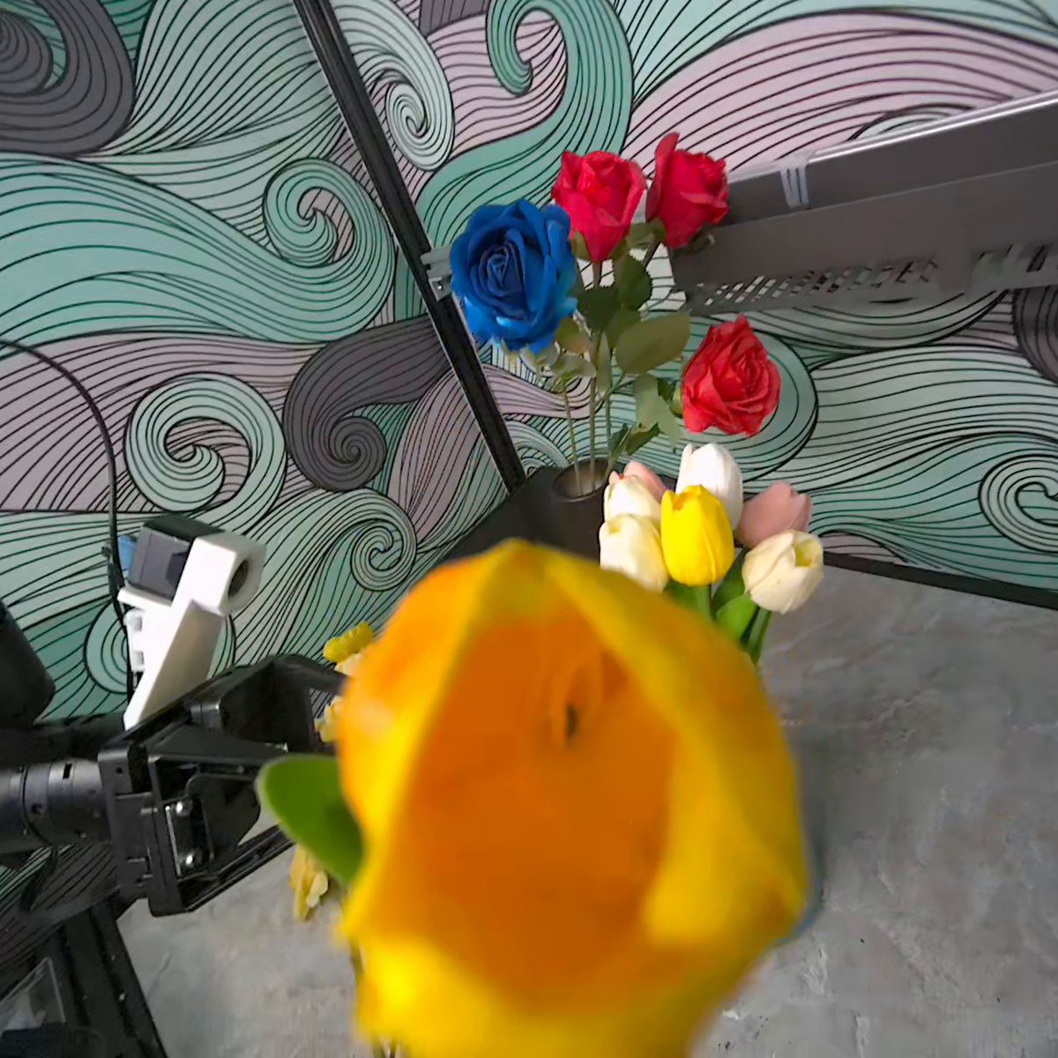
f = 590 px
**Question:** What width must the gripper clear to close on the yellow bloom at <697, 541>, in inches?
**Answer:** Approximately 1.3 inches

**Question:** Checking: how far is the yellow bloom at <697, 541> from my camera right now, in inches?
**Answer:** Approximately 10.8 inches

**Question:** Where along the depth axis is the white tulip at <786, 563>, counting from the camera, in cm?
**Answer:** Approximately 26.6 centimetres

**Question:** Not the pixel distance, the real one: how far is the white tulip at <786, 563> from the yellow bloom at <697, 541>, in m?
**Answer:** Approximately 0.039 metres

